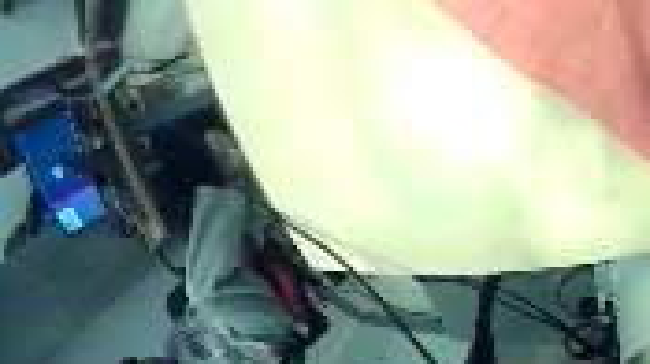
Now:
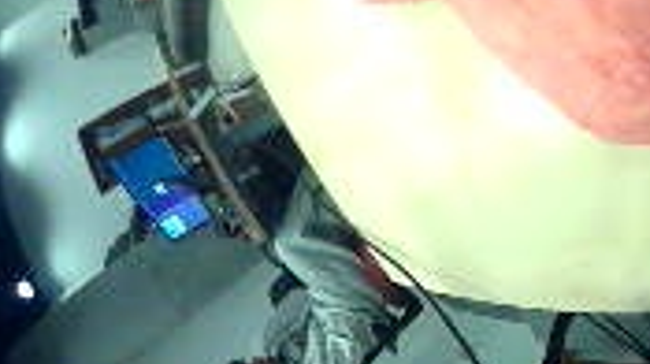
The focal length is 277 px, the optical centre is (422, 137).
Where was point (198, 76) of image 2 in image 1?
[111, 54]
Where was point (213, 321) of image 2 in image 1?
[112, 330]
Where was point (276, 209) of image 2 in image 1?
[180, 207]
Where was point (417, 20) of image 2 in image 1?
out of view
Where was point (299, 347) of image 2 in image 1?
[201, 358]
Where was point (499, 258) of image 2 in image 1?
[412, 214]
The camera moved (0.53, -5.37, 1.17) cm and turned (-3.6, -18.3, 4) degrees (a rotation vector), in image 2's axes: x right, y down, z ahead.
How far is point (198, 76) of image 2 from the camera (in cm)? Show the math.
Same point in image 1: (111, 54)
Lens distortion: too large to triangulate
Estimated depth ≈ 336.8 cm
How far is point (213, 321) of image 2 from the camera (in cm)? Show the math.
Same point in image 1: (112, 330)
Lens distortion: too large to triangulate
Estimated depth ≈ 149.7 cm
